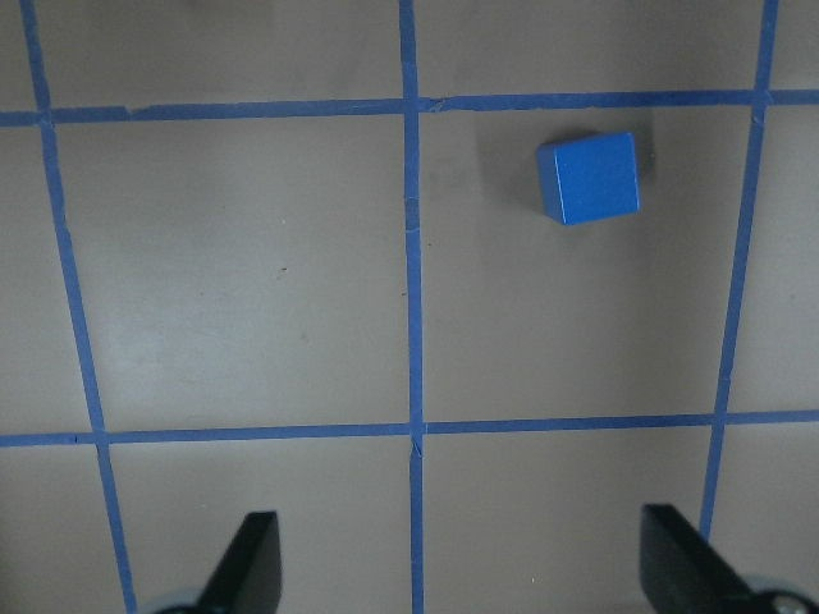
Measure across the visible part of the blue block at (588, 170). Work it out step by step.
Real size ~ 4.8 cm
Edges: (583, 140), (596, 219)
Size in the image = sqrt((596 - 583)**2 + (219 - 140)**2) = 80 px
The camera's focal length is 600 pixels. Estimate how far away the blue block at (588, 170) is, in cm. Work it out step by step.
Depth = focal length * real size / size in the image = 600 * 4.8 / 80 = 36.0 cm
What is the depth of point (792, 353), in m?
0.45
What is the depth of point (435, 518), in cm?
48.7
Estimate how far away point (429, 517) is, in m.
0.49
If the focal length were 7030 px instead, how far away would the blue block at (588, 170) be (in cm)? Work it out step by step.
Depth = focal length * real size / size in the image = 7030 * 4.8 / 80 = 421.8 cm
